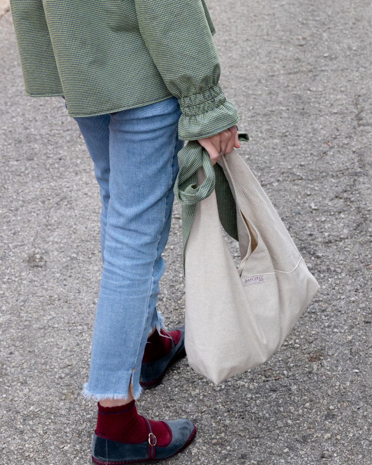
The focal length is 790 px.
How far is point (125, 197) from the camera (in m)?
1.581
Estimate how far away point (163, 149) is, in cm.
155.6
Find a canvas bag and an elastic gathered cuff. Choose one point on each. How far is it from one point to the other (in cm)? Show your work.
Canvas bag: at (245, 291), depth ~ 168.8 cm
Elastic gathered cuff: at (206, 118), depth ~ 151.0 cm
Difference in the image plane ~ 35.4 cm
Depth difference = 168.8 - 151.0 = 17.8 cm
Straight-line distance = sqrt(difference in the image plane**2 + depth difference**2) = sqrt(35.4**2 + 17.8**2) = 39.6 cm
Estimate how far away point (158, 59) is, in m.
1.477
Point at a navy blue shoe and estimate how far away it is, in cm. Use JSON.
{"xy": [162, 363], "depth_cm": 200.0}
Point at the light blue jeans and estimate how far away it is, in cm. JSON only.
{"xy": [130, 235], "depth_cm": 160.6}
